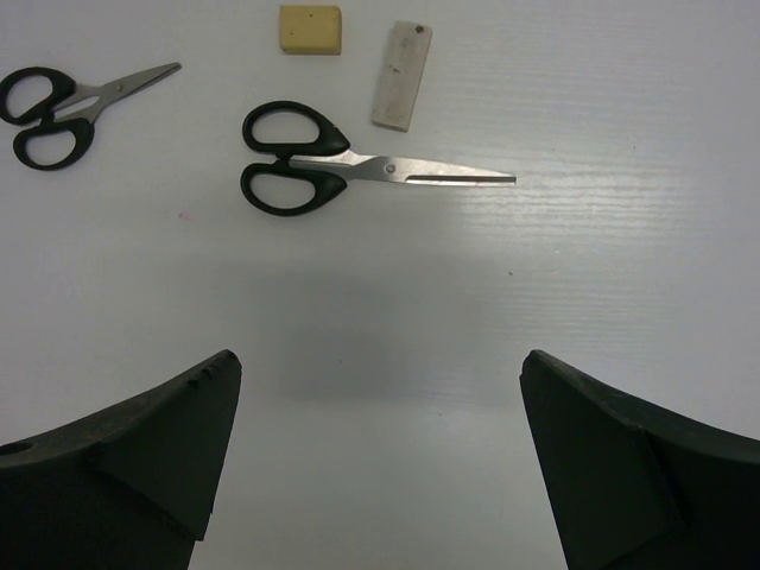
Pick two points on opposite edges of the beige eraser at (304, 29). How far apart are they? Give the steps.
Real span ≈ 3.3 cm
Edges: (280, 29), (341, 29)
Apparent span = 341 - 280 = 61 px
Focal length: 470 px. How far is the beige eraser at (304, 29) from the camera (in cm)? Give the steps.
Distance from the camera = focal length × real span / apparent span = 470 × 3.3 / 61 = 25.4 cm
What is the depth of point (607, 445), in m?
0.091
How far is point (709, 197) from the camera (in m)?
0.254
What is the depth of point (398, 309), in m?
0.282
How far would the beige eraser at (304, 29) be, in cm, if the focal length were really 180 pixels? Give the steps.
Distance from the camera = focal length × real span / apparent span = 180 × 3.3 / 61 = 9.7 cm
